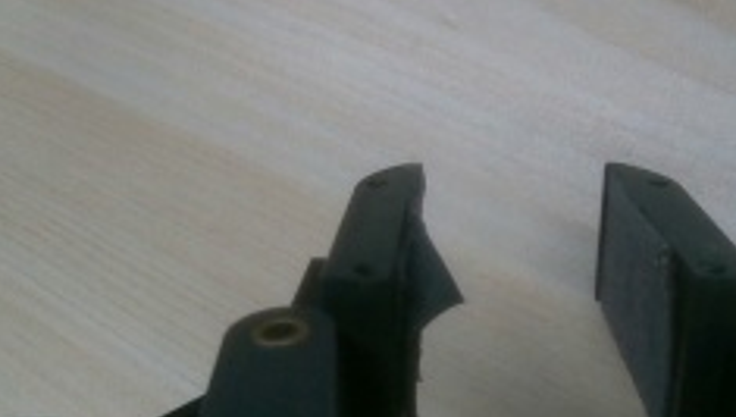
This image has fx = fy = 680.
| the surface at (427, 83) range from camera | 14 centimeters |
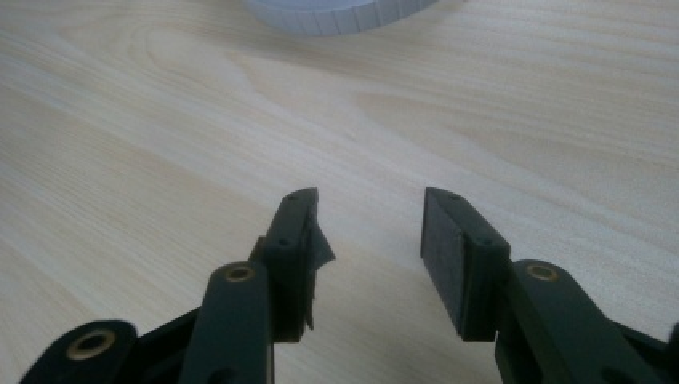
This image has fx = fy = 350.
| the surface at (109, 64) range from camera | 22 centimeters |
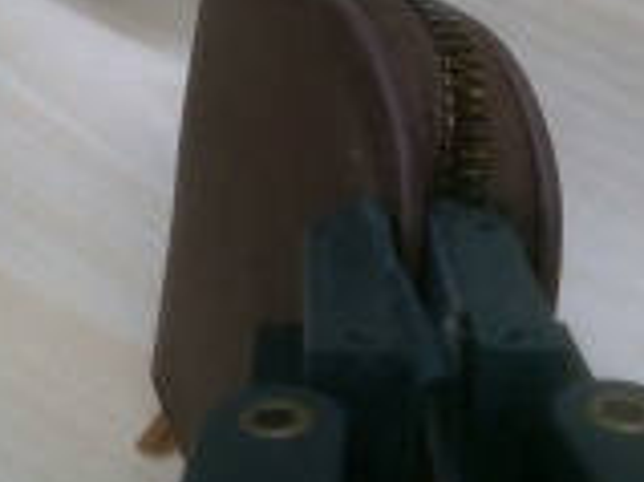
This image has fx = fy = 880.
| the surface at (46, 22) range from camera | 25 centimeters |
